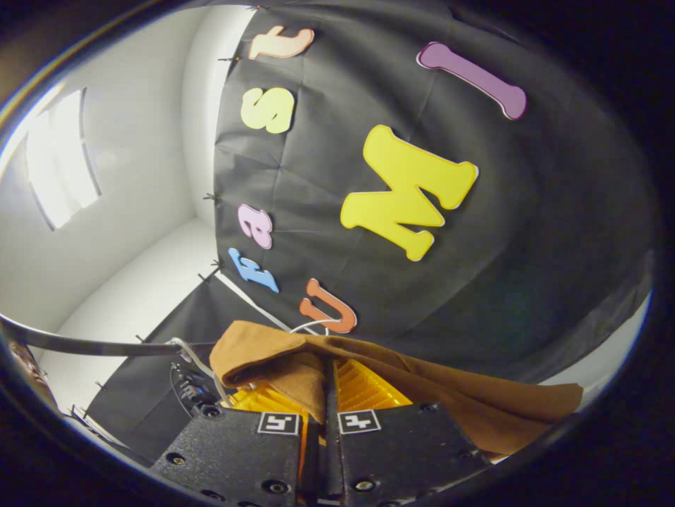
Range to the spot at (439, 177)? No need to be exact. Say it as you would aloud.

Four hundred eighty-four millimetres

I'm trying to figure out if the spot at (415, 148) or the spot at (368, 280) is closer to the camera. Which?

The spot at (415, 148)

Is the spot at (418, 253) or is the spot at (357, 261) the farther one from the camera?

The spot at (357, 261)

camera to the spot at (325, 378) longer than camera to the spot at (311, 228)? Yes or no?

No

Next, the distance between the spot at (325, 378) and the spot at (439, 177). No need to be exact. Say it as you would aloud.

Five hundred forty-three millimetres

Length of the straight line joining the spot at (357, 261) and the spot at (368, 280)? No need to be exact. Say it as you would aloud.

Eighty-three millimetres

